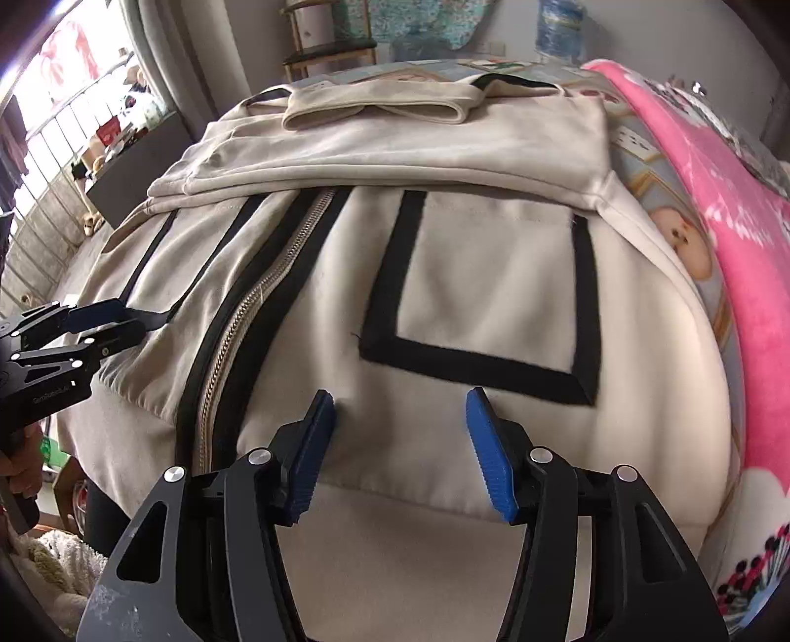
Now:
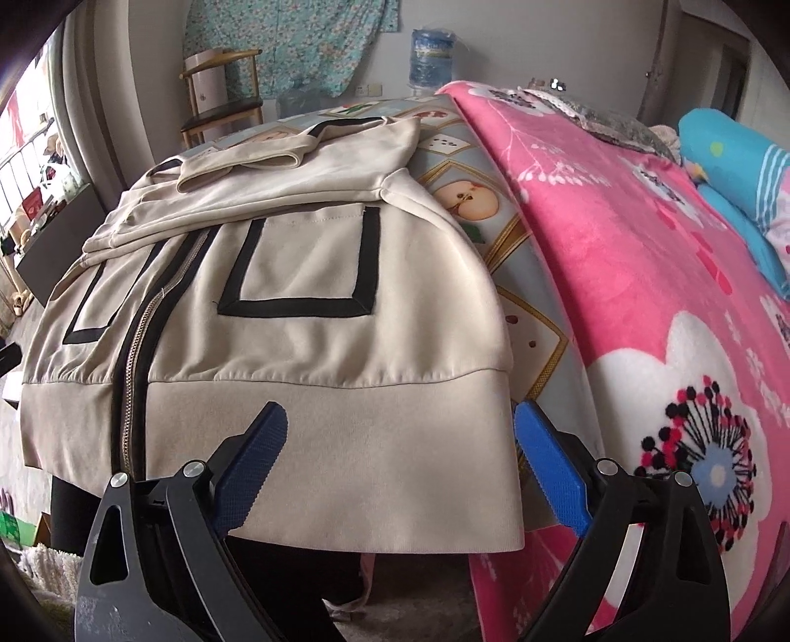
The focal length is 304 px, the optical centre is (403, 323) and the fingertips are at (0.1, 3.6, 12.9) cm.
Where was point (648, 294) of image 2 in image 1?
out of view
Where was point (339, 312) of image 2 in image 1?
[552, 393]
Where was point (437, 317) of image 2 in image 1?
[669, 429]
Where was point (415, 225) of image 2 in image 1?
[639, 267]
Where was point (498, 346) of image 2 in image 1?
[724, 489]
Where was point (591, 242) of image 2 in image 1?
[772, 334]
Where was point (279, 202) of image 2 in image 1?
[452, 175]
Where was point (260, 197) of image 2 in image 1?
[422, 160]
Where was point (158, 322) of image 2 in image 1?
[257, 348]
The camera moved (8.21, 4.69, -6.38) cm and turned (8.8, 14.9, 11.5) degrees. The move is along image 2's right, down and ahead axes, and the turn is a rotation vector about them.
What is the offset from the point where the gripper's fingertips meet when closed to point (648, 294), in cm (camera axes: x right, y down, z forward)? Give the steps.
Same point in image 1: out of view, so can't triangulate
Depth by eye ≈ 18.4 cm
Right of the camera ≈ 19.6 cm
Down from the camera ≈ -2.4 cm
From the fingertips = (right, down, depth) - fingertips = (19.6, -2.4, 18.4) - (0.1, 3.6, 12.9) = (19.5, -6.0, 5.5) cm
Is that point where the fingertips would close? no
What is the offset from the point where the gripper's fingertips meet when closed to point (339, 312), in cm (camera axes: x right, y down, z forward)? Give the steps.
Same point in image 1: (552, 393)
Lens distortion: too large to triangulate
Depth by eye ≈ 19.1 cm
Right of the camera = (x - centre x) * depth / focal length = (339 - 403) * 19.1 / 304 = -4.0 cm
Down from the camera = (y - centre y) * depth / focal length = (312 - 323) * 19.1 / 304 = -0.7 cm
From the fingertips = (right, down, depth) - fingertips = (-4.0, -0.7, 19.1) - (0.1, 3.6, 12.9) = (-4.1, -4.3, 6.2) cm
Is that point where the fingertips would close? no
